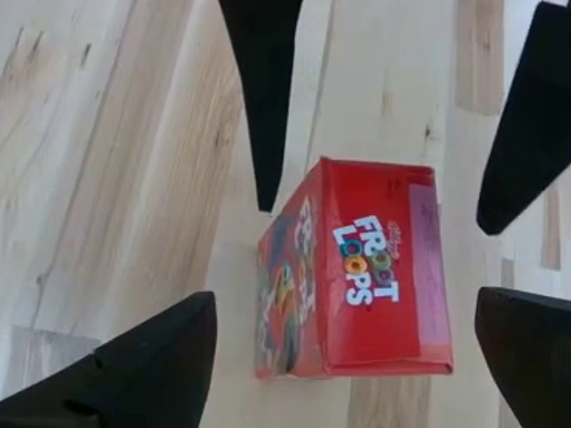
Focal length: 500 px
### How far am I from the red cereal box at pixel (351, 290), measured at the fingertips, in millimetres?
50 millimetres

